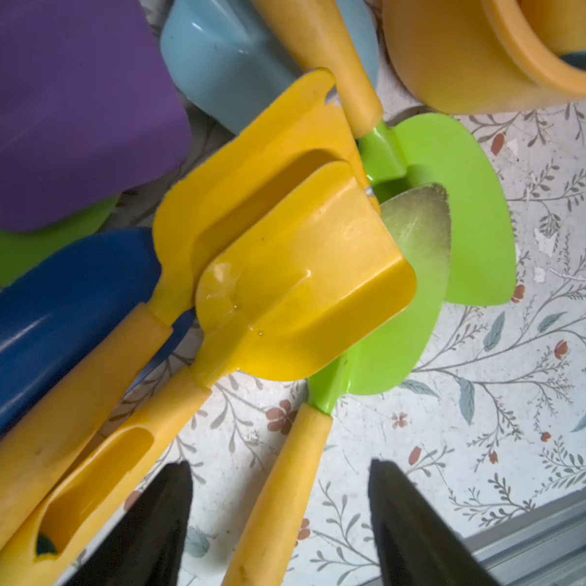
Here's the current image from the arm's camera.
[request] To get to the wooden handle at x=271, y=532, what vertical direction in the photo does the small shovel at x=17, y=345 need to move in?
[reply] down
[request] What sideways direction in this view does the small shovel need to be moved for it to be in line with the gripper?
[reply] right
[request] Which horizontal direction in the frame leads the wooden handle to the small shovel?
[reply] left
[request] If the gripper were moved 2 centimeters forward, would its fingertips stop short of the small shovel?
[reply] Yes
